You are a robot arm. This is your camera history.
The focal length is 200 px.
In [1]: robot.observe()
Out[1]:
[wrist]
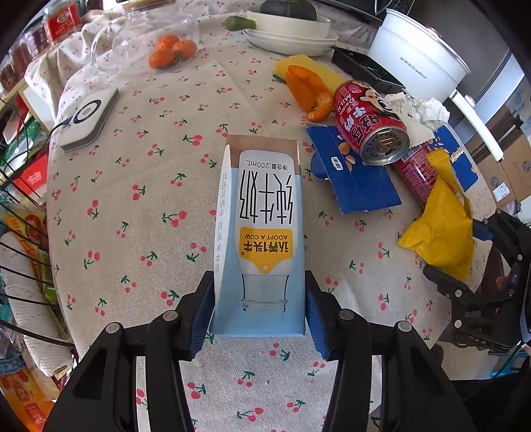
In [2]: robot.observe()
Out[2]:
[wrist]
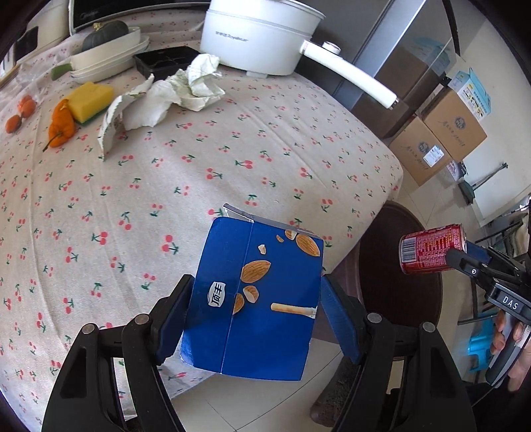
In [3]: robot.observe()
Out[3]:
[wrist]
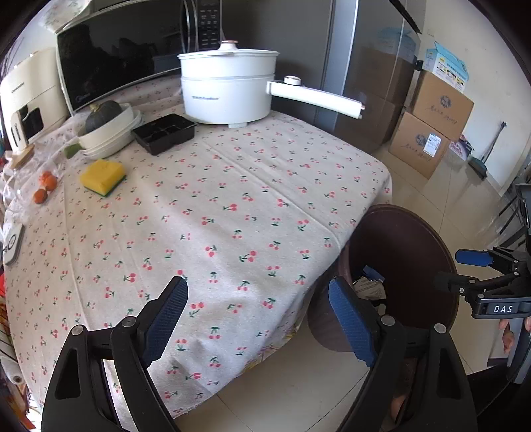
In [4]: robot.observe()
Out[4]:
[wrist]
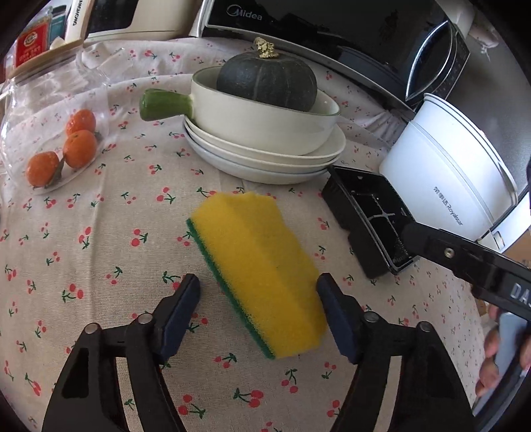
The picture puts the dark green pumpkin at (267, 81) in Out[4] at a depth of 136 mm.
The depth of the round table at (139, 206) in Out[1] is 135 mm.
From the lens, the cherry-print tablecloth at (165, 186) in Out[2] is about 167 mm away.
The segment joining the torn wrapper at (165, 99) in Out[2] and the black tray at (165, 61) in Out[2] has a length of 154 mm.
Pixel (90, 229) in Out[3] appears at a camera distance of 230 mm.
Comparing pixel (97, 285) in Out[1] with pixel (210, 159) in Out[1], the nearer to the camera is pixel (97, 285) in Out[1].
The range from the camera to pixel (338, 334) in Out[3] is 319 mm.
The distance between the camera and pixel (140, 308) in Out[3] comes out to 176 mm.
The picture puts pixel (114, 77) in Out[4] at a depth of 146 mm.
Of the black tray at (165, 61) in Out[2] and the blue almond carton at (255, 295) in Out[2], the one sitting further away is the black tray.
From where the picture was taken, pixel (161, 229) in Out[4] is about 131 mm away.
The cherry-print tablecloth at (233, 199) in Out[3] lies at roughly 267 mm from the camera.
